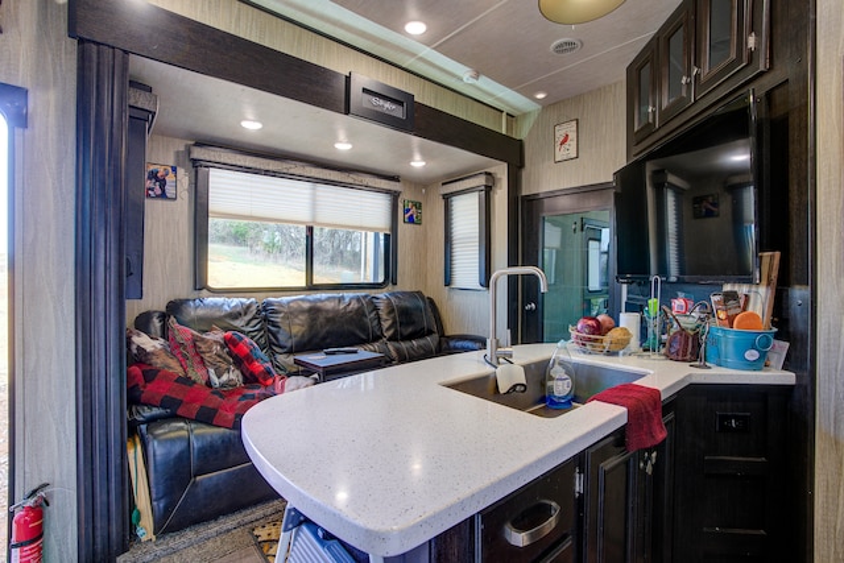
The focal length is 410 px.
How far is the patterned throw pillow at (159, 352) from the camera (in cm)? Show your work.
Endpoints: (127, 330), (184, 375)
True size ≈ 39.4 cm
Apparent size = √((184 − 127)² + (375 − 330)²) = 73 px
Depth = focal length × true size ÷ apparent size = 410 × 39.4 ÷ 73 = 221.3 cm
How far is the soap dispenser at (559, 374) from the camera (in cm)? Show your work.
Endpoints: (560, 340), (559, 409)
True size ≈ 27.6 cm
Apparent size = √((560 − 559)² + (409 − 340)²) = 69 px
Depth = focal length × true size ÷ apparent size = 410 × 27.6 ÷ 69 = 164.0 cm
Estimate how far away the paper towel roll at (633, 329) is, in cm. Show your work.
Endpoints: (630, 312), (630, 352)
True size ≈ 19.6 cm
Apparent size = 352 − 312 = 40 px
Depth = focal length × true size ÷ apparent size = 410 × 19.6 ÷ 40 = 200.9 cm
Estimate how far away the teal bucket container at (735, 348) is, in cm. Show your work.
Endpoints: (706, 341), (772, 345)
True size ≈ 25.6 cm
Apparent size = √((772 − 706)² + (345 − 341)²) = 66 px
Depth = focal length × true size ÷ apparent size = 410 × 25.6 ÷ 66 = 159.0 cm
